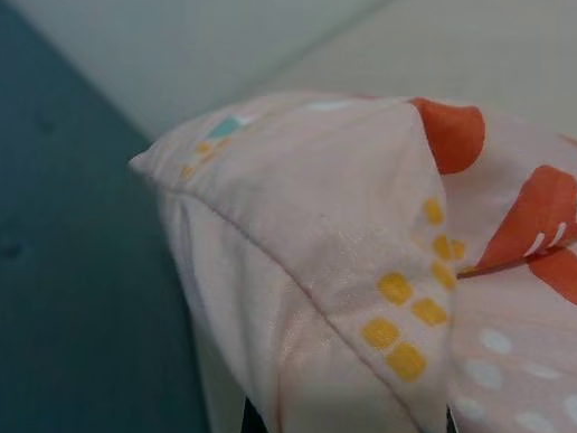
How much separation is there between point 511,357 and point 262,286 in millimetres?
58

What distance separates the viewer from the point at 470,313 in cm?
10.2

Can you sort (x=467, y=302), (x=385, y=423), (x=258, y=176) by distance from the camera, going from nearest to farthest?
(x=385, y=423)
(x=258, y=176)
(x=467, y=302)

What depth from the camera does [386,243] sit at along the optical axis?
68mm

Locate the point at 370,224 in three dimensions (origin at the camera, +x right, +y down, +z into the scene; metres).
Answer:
(0.013, 0.001, 0.069)

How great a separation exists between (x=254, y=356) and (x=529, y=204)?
78 millimetres

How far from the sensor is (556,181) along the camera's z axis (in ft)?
0.37

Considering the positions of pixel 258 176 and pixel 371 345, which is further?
pixel 258 176

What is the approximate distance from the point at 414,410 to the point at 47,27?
79.1 centimetres

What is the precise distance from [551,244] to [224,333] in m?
0.09

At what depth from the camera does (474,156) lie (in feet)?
0.36

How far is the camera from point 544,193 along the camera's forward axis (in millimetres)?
108

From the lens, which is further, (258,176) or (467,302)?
(467,302)

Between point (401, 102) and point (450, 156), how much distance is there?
0.063 ft

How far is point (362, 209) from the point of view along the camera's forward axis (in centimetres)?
7.1

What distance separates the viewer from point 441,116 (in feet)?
0.33

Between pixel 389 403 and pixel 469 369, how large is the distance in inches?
1.49

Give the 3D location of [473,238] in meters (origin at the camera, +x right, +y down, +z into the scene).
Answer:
(0.044, 0.005, 0.107)

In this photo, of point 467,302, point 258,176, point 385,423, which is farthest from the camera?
point 467,302

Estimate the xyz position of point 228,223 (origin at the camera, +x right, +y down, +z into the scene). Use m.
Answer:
(-0.010, 0.001, 0.080)

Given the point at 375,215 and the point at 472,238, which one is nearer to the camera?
the point at 375,215

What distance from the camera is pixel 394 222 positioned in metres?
0.07

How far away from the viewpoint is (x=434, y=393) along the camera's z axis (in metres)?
0.06
